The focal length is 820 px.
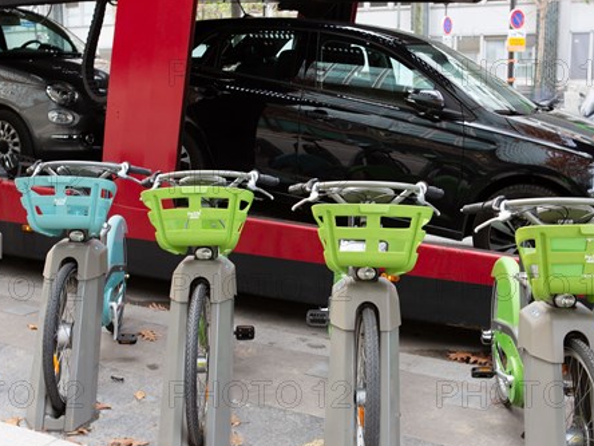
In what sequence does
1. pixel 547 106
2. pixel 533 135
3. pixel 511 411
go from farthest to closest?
pixel 547 106, pixel 533 135, pixel 511 411

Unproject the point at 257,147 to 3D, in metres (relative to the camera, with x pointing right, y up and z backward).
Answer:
(-0.31, 0.59, -6.43)

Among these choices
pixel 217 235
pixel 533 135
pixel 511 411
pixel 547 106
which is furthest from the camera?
pixel 547 106

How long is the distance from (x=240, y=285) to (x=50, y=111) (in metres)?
2.55

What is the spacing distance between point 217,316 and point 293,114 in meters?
2.85

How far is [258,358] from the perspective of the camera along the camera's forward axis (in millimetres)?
5219

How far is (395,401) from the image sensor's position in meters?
3.27

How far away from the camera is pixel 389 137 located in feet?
19.4

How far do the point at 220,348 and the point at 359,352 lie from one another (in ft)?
2.21

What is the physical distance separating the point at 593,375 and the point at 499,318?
46.8 inches

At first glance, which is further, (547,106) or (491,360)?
(547,106)

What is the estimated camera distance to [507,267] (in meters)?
4.15

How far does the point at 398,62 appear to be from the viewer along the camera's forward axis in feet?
19.8

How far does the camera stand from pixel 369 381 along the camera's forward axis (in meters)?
3.20

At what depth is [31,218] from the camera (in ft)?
13.3

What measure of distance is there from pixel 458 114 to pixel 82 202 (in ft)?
9.36

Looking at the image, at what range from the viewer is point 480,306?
16.5 ft

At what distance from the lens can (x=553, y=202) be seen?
10.6 feet

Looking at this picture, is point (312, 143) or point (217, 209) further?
point (312, 143)

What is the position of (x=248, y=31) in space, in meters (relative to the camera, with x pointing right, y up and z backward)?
(-0.40, 1.58, -6.75)

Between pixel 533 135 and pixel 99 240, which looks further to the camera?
pixel 533 135

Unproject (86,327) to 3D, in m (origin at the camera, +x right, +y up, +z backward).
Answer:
(-1.05, -0.52, -4.09)

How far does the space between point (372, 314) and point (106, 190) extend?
165 centimetres
